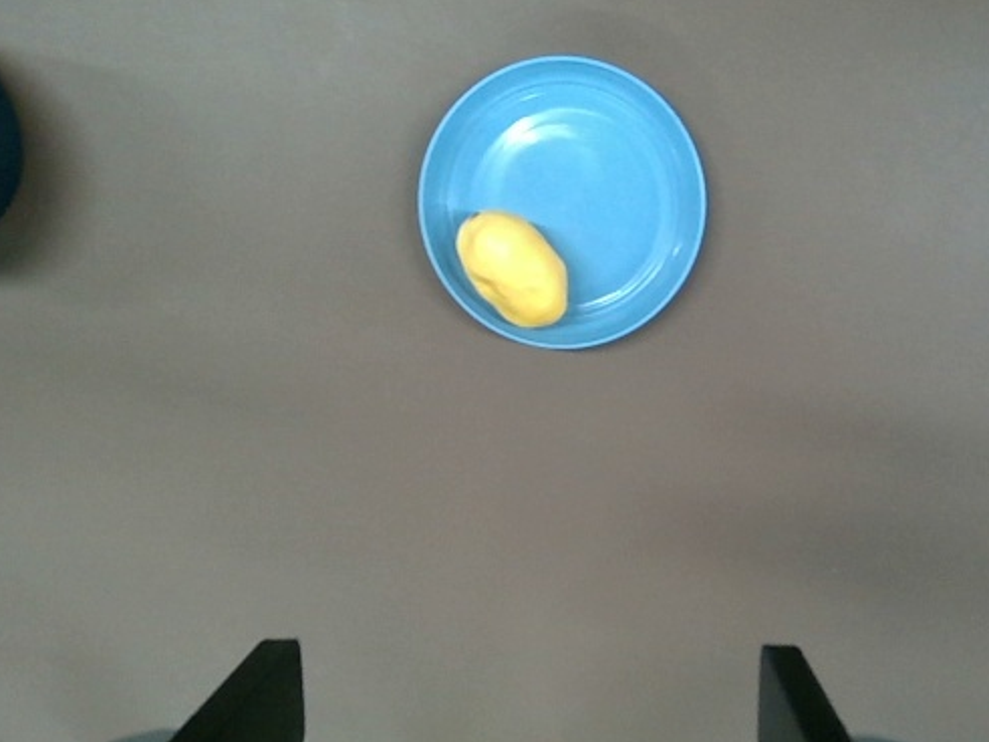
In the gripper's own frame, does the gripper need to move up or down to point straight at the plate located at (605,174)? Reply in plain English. In the gripper frame, the vertical direction toward the plate located at (605,174) is up.
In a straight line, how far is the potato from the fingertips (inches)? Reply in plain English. Distance from the fingertips to the potato: 14.9 inches.
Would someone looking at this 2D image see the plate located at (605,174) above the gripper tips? Yes.
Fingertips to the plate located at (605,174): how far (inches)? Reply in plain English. Distance from the claw tips to the plate is estimated at 17.4 inches.
